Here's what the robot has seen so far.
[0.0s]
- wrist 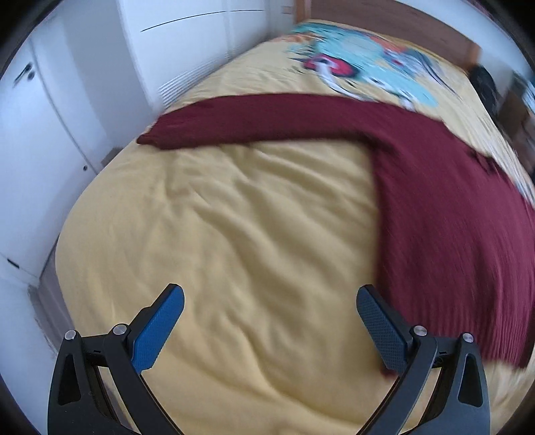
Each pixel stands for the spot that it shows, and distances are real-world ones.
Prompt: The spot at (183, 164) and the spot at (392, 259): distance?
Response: 0.204 metres

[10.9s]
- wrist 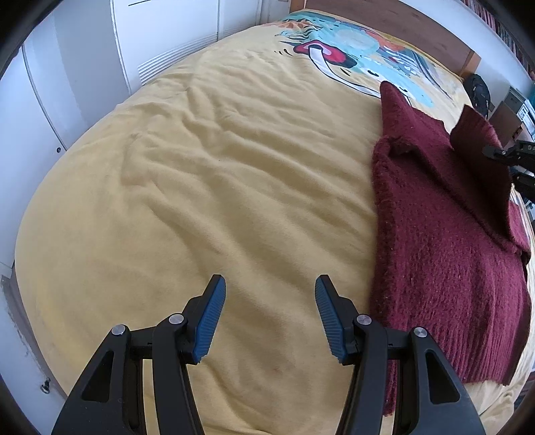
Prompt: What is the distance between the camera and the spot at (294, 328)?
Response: 0.133 metres

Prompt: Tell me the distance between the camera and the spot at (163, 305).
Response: 0.132 metres

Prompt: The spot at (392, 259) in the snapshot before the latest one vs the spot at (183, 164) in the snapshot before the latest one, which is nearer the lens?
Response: the spot at (392, 259) in the snapshot before the latest one

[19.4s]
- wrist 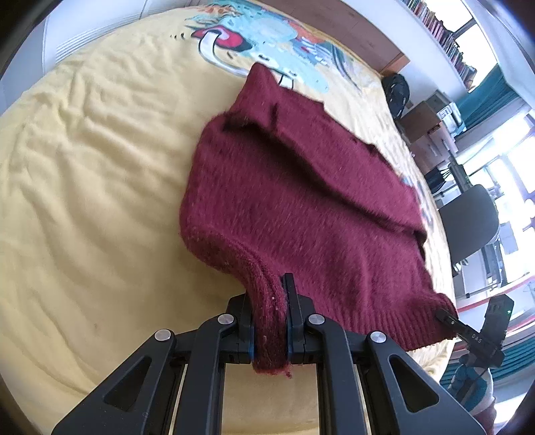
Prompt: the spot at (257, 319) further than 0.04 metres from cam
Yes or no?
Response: yes

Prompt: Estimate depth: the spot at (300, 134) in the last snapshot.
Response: 0.258 metres

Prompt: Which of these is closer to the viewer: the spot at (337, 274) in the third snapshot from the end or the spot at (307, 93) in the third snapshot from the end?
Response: the spot at (337, 274) in the third snapshot from the end

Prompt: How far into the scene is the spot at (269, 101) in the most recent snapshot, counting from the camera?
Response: 0.258 metres

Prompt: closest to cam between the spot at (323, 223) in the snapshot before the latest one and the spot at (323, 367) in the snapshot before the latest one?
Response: the spot at (323, 367) in the snapshot before the latest one

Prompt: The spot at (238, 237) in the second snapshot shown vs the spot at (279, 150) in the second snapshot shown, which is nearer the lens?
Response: the spot at (238, 237) in the second snapshot shown

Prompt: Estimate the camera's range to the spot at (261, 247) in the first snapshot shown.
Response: 0.140 metres

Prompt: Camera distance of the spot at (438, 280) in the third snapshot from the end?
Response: 0.106 metres

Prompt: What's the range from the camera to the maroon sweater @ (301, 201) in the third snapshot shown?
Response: 0.238 metres

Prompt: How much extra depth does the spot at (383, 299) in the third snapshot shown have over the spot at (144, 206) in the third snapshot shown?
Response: 0.093 metres

